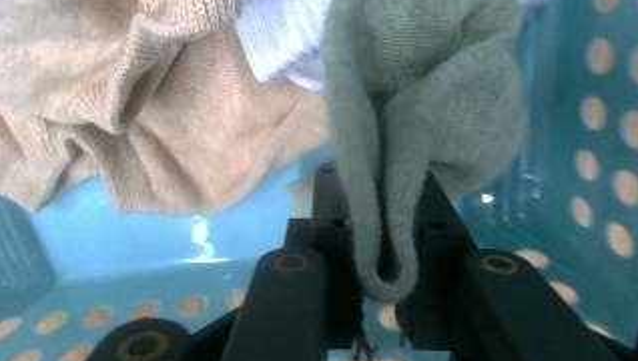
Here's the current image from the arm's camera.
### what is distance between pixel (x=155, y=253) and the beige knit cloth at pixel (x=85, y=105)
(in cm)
approx. 6.4 cm

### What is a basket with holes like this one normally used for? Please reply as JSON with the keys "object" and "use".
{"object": "basket", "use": "holding and carrying items such as laundry"}

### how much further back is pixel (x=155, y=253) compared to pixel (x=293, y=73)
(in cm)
approx. 4.6 cm

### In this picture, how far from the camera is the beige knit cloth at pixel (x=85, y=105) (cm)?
approx. 10.5 cm

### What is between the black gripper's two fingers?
A grayish-green knit cloth

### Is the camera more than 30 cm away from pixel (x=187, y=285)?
no

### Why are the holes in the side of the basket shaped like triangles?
The holes in the basket are actually rounded, not triangular.

